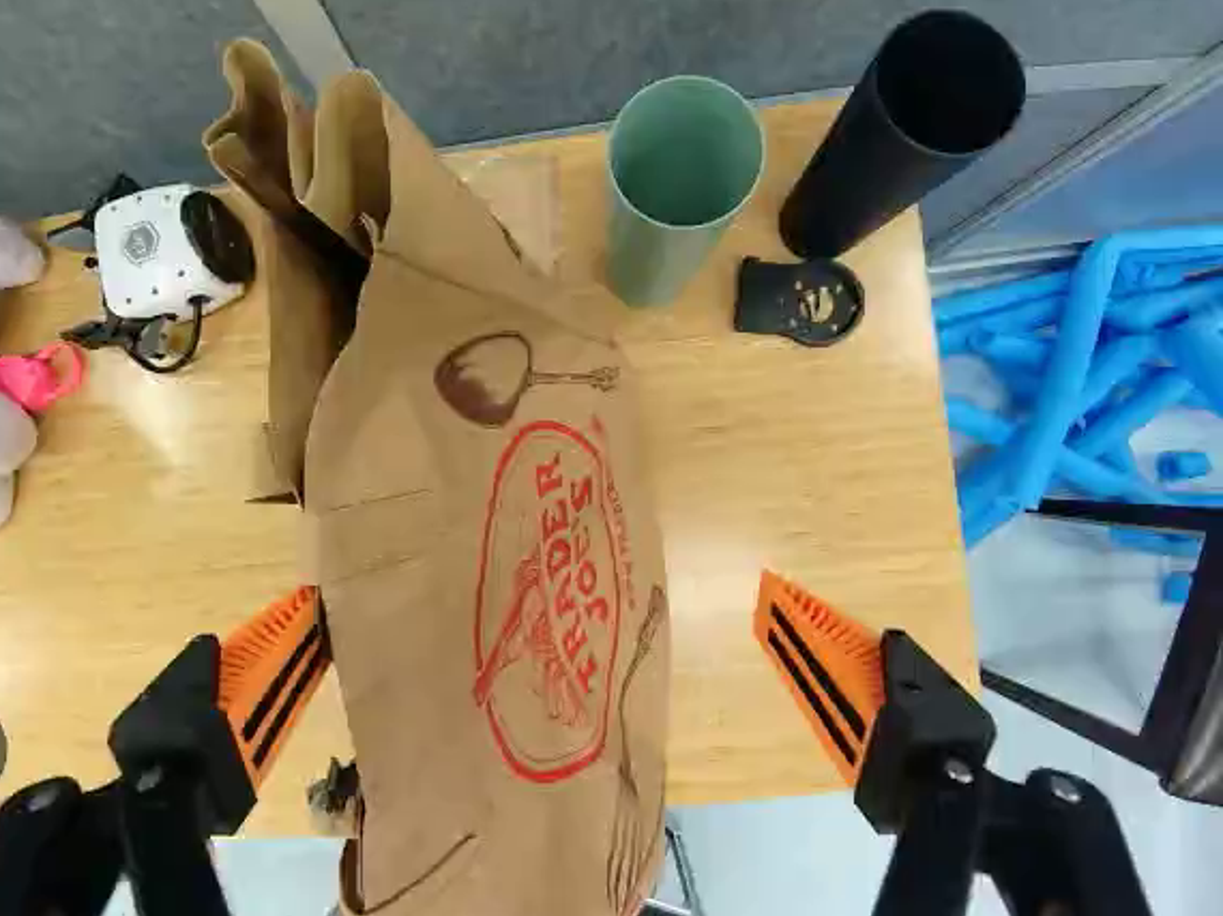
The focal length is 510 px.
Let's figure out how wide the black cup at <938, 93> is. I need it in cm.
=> 7.4 cm.
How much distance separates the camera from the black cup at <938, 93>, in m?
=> 0.320 m.
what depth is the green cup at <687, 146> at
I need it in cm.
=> 33.4 cm.
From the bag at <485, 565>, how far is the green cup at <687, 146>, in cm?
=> 30.2 cm.
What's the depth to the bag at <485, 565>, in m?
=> 0.216 m.
